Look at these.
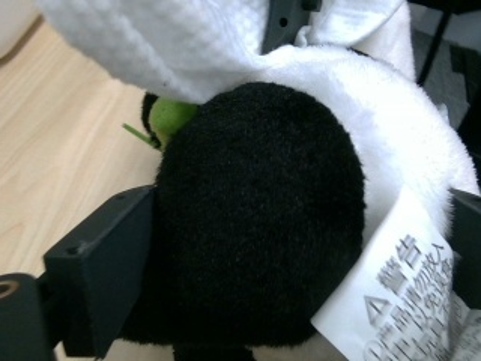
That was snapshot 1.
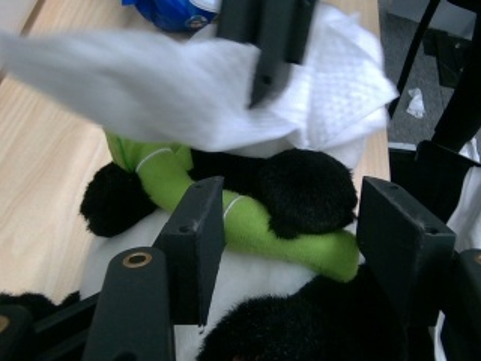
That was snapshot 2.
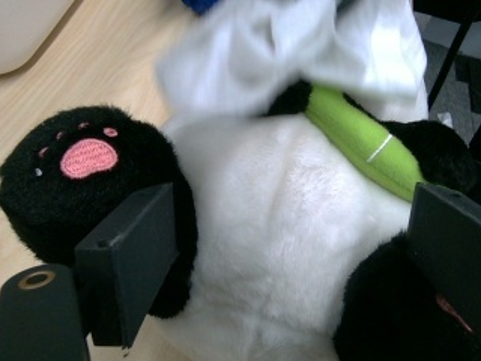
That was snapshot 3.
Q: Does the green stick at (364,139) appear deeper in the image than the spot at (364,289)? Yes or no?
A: yes
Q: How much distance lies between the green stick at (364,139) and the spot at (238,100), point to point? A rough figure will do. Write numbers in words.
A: five centimetres
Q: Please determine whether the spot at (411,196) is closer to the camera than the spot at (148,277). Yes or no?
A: no
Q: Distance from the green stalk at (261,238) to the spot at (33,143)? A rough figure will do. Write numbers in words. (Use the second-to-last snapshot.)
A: twenty-two centimetres
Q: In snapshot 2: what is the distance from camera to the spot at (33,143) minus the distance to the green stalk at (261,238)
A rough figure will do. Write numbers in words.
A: fifteen centimetres
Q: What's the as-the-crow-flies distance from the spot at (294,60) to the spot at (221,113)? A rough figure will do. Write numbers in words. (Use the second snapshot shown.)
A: three centimetres
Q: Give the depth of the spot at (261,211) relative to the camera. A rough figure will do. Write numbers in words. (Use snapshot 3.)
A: eleven centimetres
